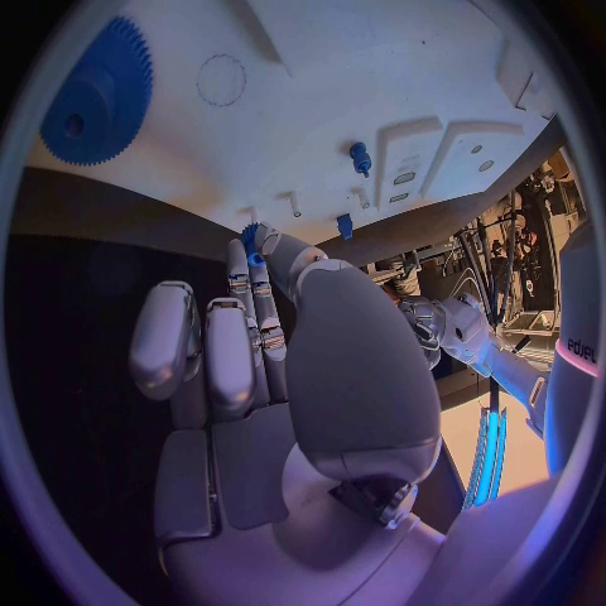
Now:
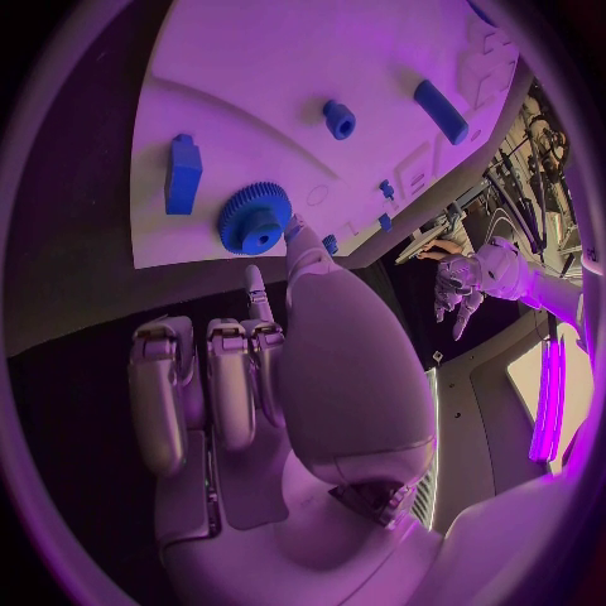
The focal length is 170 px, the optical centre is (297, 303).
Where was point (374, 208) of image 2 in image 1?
[335, 195]
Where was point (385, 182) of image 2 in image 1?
[362, 146]
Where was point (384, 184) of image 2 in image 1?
[359, 148]
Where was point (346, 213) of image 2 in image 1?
[288, 172]
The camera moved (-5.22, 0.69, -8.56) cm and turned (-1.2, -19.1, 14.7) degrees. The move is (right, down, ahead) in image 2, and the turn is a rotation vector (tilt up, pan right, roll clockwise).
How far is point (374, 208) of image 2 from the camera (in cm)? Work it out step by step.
In image 1: (335, 195)
Lens distortion: too large to triangulate
Depth ≈ 22.4 cm
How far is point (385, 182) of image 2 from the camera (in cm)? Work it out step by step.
In image 1: (362, 146)
Lens distortion: too large to triangulate
Depth ≈ 16.8 cm
